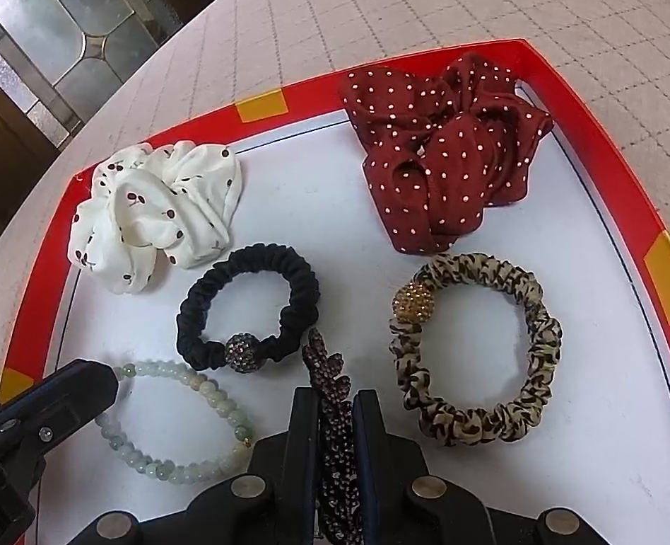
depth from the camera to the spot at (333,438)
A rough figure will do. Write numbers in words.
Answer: four inches
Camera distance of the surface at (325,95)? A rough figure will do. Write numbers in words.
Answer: eight inches
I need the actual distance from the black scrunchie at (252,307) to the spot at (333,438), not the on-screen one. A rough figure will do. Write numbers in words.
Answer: three inches
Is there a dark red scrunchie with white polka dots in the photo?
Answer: Yes, a dark red scrunchie with white dots lies in the tray.
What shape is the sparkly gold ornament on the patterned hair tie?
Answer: Round, like a ball
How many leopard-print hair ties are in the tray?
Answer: There is one leopard-print hair tie.
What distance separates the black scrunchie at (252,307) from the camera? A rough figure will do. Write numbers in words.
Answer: six inches
